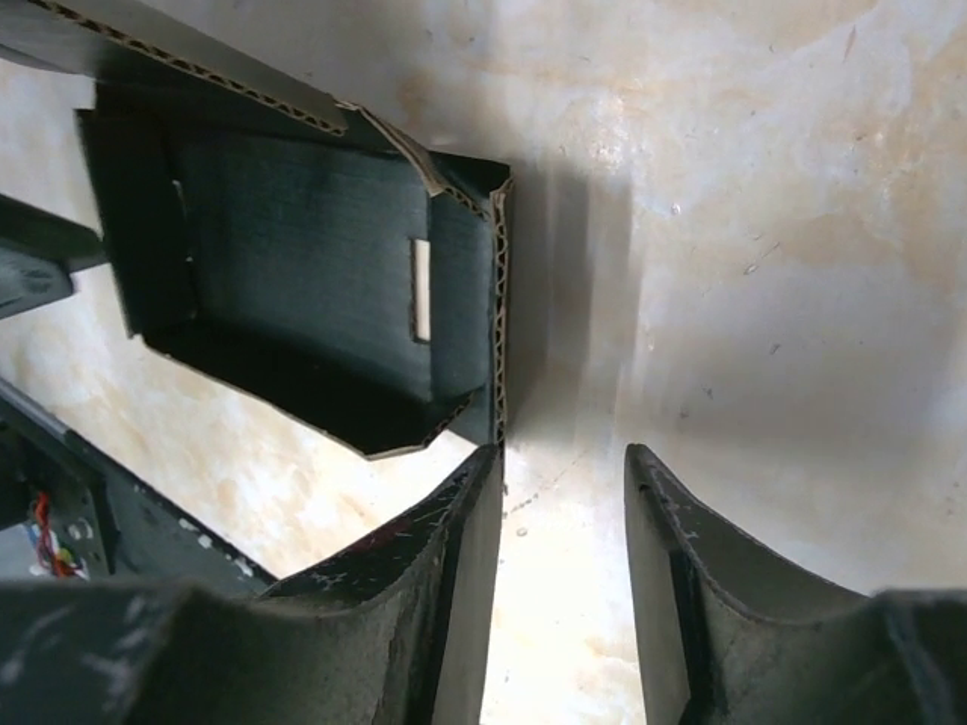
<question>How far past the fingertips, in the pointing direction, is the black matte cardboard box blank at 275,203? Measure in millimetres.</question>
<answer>Something like 91 mm.</answer>
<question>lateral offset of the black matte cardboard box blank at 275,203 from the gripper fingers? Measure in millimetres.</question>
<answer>92 mm to the left.</answer>
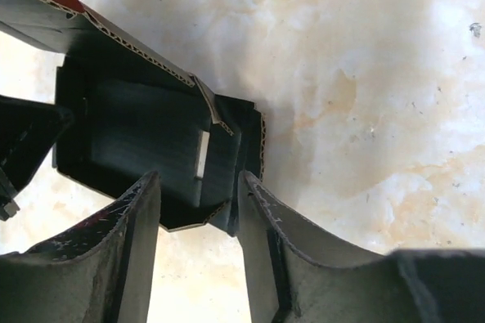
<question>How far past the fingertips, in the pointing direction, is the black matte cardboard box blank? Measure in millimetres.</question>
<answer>Something like 77 mm.</answer>
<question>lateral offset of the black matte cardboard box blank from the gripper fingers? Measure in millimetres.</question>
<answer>31 mm to the left.</answer>
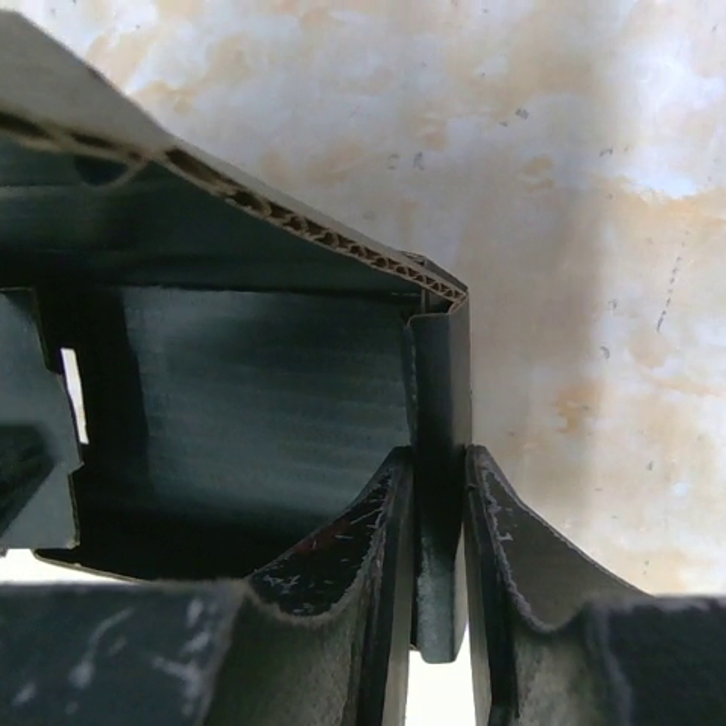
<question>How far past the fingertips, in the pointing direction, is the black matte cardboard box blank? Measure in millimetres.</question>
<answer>Something like 25 mm.</answer>
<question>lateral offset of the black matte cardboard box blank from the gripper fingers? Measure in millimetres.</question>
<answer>42 mm to the left.</answer>
